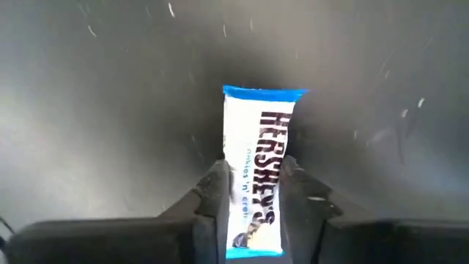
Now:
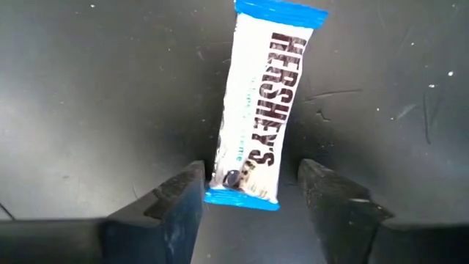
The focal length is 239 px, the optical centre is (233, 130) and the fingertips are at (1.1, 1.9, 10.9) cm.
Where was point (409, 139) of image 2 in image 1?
[384, 160]
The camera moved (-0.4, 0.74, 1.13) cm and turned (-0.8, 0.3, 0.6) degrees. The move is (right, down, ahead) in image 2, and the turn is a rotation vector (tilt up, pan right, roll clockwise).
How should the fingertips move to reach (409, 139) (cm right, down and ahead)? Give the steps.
In image 1: (384, 160)
Lens distortion: small
Without the rotation = (384, 160) rotated by (0.8, -0.3, -0.6) degrees = (382, 155)
Parallax in x = 382 − 409 = -27 px
Pixels from centre = 382 − 233 = 149 px
Depth = (focal length × move right − pixels from centre × move ahead) / parallax = (239 × (-0.4) − 149 × 1.13) / (-27) = (-95.6 − 168.37) / (-27) = -263.97 / (-27) = 9.8 cm
Right of the camera = (x − centre x) × depth / focal length = (409 − 233) × 9.8 / 239 = 7.2 cm
Down from the camera = (y − centre y) × depth / focal length = (139 − 130) × 9.8 / 239 = 0.4 cm
Offset = (right, down, depth) − fingertips = (7.2, 0.4, 9.8) − (1.1, 1.9, 10.9) = (6.1, -1.5, -1.1) cm
Between the fingers? no
